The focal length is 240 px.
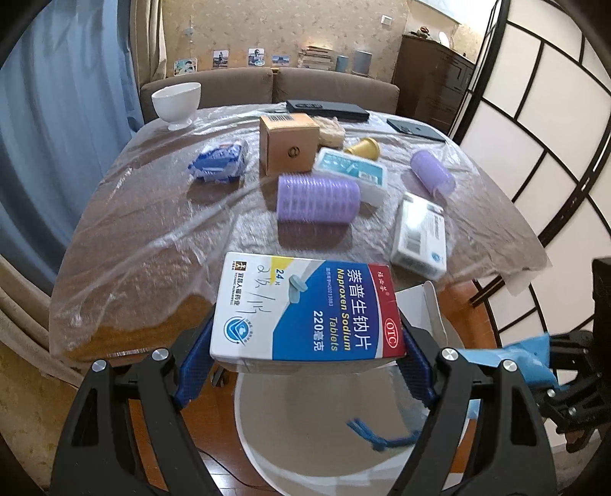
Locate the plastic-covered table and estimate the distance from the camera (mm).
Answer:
(133, 236), 177 mm

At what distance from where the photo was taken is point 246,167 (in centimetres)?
25.6

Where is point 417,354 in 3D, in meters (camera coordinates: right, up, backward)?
(0.043, -0.039, -0.074)

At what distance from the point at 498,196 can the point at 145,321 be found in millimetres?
546

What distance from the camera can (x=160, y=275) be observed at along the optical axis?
0.158m

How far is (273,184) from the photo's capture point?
240 mm

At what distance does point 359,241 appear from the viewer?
0.675 feet

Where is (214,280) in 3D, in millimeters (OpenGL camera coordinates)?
(-65, -23, -163)

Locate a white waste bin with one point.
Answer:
(267, 450)

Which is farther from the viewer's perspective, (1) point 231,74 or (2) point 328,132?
(1) point 231,74

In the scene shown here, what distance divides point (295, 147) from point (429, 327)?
20.6 centimetres

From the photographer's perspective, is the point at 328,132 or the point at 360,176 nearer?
the point at 360,176

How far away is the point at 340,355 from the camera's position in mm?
77

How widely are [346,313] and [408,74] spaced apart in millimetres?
2161

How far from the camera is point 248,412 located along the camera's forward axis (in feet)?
0.570

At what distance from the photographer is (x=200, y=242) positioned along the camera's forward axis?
182mm

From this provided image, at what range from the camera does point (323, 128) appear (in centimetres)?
29.9

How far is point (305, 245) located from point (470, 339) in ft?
4.220

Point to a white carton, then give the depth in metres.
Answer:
(420, 236), 0.195 metres

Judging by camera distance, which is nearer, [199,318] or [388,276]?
[388,276]
